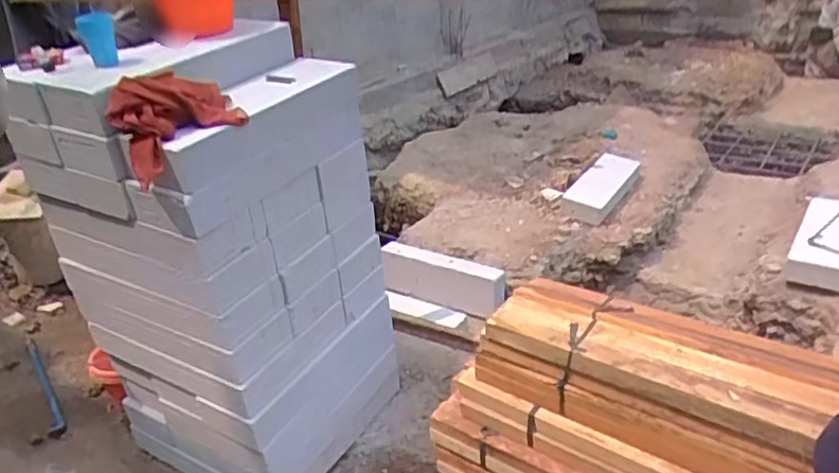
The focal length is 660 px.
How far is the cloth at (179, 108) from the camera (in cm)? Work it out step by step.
Edges: (136, 180), (243, 109)
Actual span ≈ 26.6 cm
Span in pixels = √((243 - 136)² + (180 - 109)²) = 128 px
Distance = focal length · actual span / span in pixels = 660 · 26.6 / 128 = 137.2 cm
